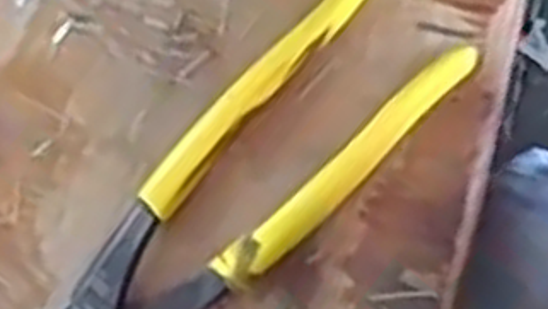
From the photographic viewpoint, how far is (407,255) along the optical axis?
357mm

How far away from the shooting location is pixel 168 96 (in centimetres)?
38.1

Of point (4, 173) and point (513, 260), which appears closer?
point (4, 173)

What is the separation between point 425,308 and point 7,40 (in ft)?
0.541

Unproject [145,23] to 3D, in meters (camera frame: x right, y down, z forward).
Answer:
(-0.043, -0.044, 0.392)

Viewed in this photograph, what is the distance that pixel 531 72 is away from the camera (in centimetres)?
120.8

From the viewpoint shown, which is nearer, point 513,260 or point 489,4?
point 489,4

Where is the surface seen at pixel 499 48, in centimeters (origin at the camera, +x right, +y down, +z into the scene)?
(7.3, -3.4, 37.3)

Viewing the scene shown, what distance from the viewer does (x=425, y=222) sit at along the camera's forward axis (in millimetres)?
358

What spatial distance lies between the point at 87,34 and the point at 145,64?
23mm

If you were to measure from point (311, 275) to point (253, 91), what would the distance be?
0.061 meters

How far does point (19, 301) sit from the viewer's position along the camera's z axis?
0.366m

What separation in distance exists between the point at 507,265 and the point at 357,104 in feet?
0.488

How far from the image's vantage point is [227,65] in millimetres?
381

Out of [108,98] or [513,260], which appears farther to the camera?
[513,260]

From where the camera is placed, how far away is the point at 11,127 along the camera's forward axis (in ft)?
1.259

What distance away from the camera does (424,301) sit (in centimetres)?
35.2

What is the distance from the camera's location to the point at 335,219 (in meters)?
0.362

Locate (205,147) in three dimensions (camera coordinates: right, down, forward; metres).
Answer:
(-0.021, -0.002, 0.364)

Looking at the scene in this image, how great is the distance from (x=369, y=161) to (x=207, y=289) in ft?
0.209

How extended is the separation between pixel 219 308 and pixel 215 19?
96mm
